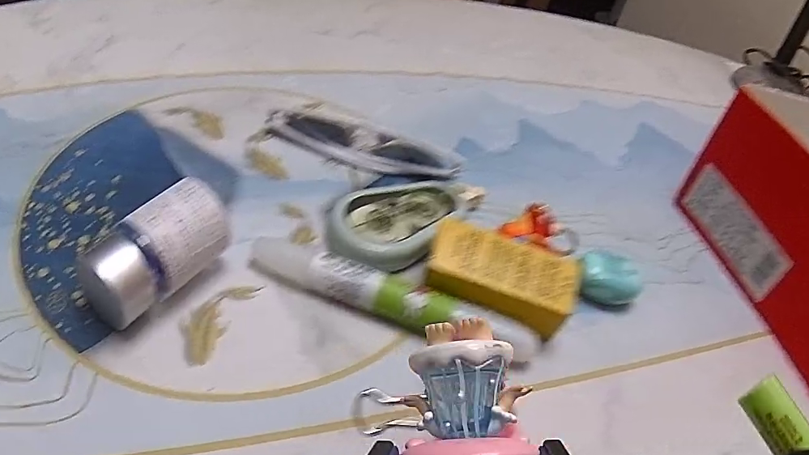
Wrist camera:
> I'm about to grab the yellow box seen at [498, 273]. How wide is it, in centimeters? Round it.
4 centimeters
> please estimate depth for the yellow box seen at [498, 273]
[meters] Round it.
0.29 meters
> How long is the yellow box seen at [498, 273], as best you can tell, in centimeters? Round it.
7 centimeters
